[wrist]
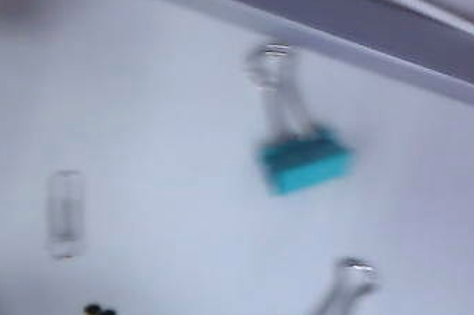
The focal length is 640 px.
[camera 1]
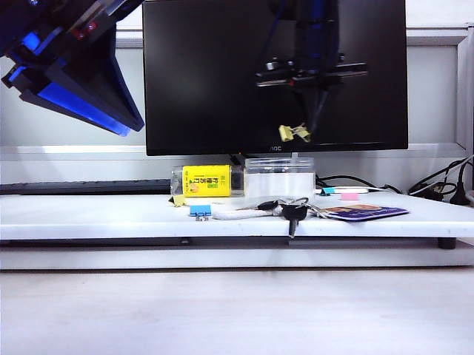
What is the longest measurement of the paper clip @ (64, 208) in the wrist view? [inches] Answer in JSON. {"answer_in": 1.1}
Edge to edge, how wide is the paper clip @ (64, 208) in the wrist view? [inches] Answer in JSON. {"answer_in": 0.5}
